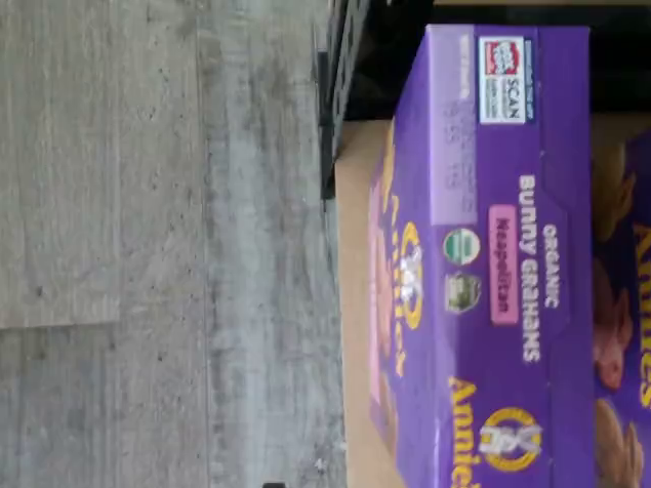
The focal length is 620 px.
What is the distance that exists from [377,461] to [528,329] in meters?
0.218

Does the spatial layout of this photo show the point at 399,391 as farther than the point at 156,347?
No

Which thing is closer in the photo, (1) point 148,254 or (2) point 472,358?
(2) point 472,358

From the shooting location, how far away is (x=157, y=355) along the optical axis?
1.384ft

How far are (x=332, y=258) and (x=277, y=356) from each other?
79 mm

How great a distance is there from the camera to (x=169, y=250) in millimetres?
434

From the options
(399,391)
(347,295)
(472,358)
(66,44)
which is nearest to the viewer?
(472,358)

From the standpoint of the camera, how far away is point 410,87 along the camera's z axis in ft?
0.662

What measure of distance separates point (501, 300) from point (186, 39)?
37.0cm

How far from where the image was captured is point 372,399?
0.316m

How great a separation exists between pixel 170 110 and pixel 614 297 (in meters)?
0.327

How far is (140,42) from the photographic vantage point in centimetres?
45.7

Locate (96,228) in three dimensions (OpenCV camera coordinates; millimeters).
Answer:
(-158, -11, 433)

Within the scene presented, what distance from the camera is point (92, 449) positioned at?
0.409 meters

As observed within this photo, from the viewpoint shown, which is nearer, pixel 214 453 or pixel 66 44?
pixel 214 453

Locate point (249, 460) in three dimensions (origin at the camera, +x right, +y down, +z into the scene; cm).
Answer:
(-5.1, 14.6, 41.5)

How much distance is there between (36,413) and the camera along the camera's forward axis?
16.17 inches

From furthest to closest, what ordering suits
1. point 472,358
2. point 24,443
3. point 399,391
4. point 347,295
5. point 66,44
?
point 66,44
point 24,443
point 347,295
point 399,391
point 472,358

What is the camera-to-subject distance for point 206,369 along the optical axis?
0.422m

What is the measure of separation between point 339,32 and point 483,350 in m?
0.206

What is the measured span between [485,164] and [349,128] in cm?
21.8

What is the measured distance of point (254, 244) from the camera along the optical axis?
439mm

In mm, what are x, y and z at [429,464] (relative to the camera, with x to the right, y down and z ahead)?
(28, 60, 168)
